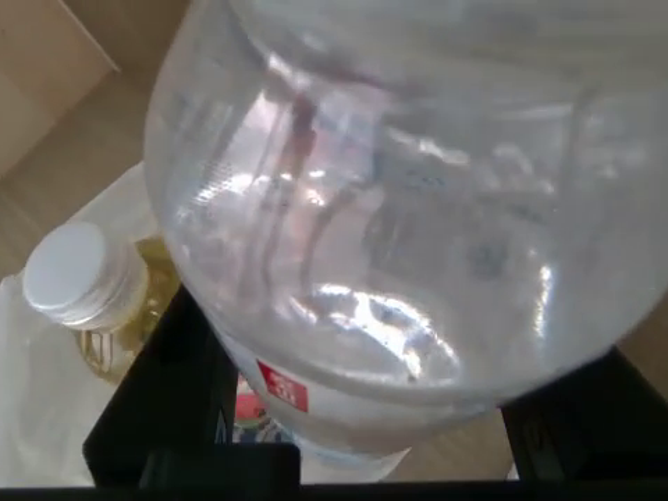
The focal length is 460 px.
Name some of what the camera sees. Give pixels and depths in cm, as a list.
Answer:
- white-capped yellow drink bottle (92,299): 15.6 cm

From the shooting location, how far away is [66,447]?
264mm

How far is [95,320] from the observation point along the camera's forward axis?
0.533 ft

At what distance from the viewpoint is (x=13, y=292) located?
0.691 ft

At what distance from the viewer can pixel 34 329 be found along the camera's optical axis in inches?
8.88

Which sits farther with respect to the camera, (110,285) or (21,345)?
(21,345)

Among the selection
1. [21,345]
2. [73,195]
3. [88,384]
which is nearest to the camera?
[21,345]

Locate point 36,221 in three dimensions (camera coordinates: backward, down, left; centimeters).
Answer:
(-45.6, -3.0, 30.9)

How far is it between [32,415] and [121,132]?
13.71 inches

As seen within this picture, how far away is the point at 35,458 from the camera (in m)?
0.240

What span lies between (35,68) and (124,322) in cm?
47.7

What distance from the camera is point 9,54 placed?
471 mm

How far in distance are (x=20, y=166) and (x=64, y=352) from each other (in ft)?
1.235

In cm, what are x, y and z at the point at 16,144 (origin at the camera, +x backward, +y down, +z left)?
(-51.3, -12.5, 37.4)

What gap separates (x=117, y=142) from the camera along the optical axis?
19.25 inches

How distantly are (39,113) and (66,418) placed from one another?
1.354 ft

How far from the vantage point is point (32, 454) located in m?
0.239

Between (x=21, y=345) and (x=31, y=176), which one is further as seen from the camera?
(x=31, y=176)
